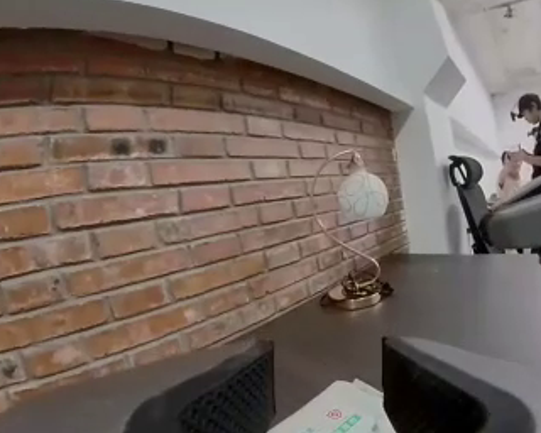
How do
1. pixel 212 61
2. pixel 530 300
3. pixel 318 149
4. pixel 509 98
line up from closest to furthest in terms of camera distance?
pixel 530 300 → pixel 212 61 → pixel 318 149 → pixel 509 98

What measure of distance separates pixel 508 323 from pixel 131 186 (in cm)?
78.9

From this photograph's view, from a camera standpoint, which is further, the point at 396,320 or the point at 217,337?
the point at 217,337

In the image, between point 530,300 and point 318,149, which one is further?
point 318,149

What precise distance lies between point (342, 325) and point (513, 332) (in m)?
0.358

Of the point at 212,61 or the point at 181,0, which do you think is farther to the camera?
the point at 212,61

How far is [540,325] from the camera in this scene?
0.280 meters

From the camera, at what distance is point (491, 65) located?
2795mm

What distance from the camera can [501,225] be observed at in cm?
12.0

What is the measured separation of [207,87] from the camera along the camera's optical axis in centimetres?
60.2

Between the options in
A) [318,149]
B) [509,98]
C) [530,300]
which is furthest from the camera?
[509,98]

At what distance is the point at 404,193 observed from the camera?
45.35 inches

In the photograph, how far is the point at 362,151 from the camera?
0.981 metres

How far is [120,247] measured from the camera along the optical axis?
480 millimetres

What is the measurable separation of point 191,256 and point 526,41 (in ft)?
15.724

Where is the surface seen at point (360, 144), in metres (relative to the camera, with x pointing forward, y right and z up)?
(0.981, 0.367, 0.302)

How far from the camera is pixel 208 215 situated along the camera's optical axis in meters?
0.592

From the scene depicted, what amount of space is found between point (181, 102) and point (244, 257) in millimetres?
397

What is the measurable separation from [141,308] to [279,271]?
354 millimetres

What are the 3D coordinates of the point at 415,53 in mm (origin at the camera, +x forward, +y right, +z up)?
(975, 673, 815)

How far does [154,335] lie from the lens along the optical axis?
1.630 ft

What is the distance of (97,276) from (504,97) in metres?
6.230

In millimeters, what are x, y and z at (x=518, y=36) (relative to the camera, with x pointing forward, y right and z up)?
(1981, 3272, 2569)
